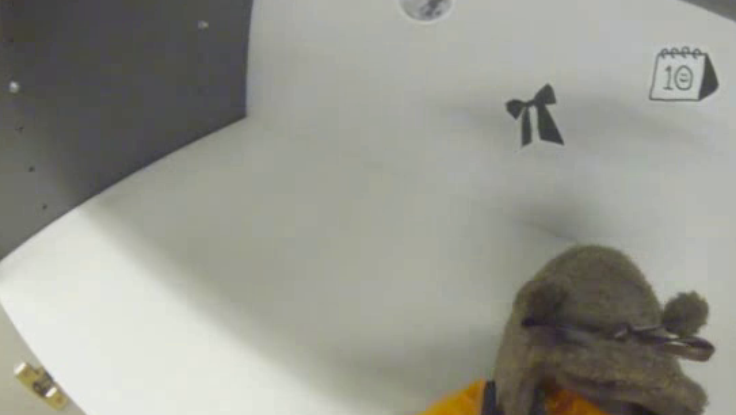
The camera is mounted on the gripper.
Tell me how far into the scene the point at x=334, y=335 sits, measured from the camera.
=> The point at x=334, y=335 has a depth from the camera of 218 millimeters.
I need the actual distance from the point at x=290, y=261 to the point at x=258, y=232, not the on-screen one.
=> The 3D distance between the point at x=290, y=261 and the point at x=258, y=232 comes to 37 millimeters.
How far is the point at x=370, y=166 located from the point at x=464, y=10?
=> Between the point at x=370, y=166 and the point at x=464, y=10, the distance is 157 millimeters.
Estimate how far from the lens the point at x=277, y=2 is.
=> The image puts the point at x=277, y=2 at a depth of 327 millimeters.
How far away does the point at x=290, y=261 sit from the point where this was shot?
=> The camera sees the point at x=290, y=261 at a depth of 263 millimeters.
